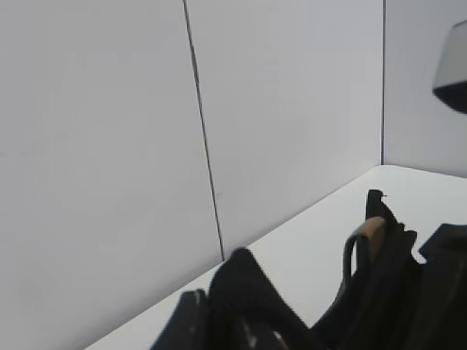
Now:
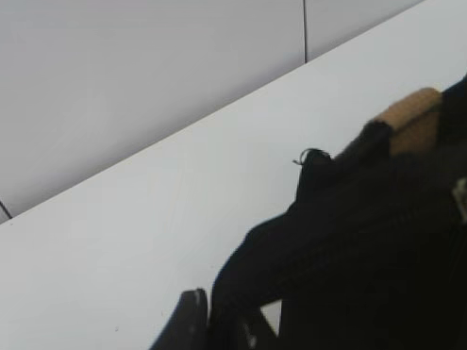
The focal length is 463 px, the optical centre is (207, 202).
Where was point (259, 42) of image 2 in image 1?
[177, 250]
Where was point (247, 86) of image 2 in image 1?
[169, 288]
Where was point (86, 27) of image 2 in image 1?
[14, 252]
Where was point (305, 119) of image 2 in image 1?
hidden
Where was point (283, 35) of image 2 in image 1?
[198, 242]
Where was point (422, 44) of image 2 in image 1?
[315, 247]
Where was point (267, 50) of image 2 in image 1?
[185, 256]
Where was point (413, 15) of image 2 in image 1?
[306, 221]
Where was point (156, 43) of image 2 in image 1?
[80, 260]
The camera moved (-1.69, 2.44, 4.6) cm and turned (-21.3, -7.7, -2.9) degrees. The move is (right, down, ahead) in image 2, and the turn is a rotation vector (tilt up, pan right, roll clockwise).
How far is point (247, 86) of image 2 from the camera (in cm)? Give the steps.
Same point in image 1: (169, 288)
Lens distortion: small
With the camera's turn undone = (169, 288) rotated by (21.3, 7.7, 2.9) degrees = (232, 113)
Shift in y = 113 - 86 = 27 px
Pixels from centre = 113 - 202 = -89 px
Depth = (focal length · move down - pixels from centre · move ahead) / shift = (463 · 2.44 - (-89) · 4.6) / 27 = (1129.72 - (-409.4)) / 27 = 1539.12 / 27 = 57.0 cm
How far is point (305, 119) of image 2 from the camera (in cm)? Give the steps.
Same point in image 1: hidden, so can't triangulate
Depth ≈ 48.7 cm
